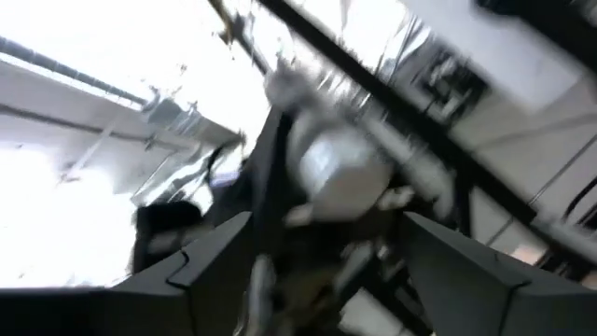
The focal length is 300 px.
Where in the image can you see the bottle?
(337, 168)

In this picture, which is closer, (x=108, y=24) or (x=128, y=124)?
(x=108, y=24)

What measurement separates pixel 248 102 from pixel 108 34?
1763mm

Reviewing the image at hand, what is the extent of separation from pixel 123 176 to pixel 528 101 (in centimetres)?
495.9

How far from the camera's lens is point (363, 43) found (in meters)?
4.96

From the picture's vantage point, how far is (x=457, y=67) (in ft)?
16.18

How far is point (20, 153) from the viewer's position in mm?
2344

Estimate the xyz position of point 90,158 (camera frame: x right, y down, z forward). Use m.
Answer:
(-2.066, -0.125, 2.940)

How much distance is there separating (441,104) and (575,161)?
3065mm

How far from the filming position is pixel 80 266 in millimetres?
3752

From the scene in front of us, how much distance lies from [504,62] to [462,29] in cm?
64.1

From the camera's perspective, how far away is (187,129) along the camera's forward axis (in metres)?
3.07

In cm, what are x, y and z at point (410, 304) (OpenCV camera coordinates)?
(35.2, 43.0, 96.5)

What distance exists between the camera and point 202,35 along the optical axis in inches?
109.84

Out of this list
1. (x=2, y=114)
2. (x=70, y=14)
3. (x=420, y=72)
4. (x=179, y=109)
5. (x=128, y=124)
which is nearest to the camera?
(x=70, y=14)

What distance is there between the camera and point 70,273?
3.69 meters

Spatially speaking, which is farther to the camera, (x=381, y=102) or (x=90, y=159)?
(x=90, y=159)

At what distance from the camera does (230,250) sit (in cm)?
8.0
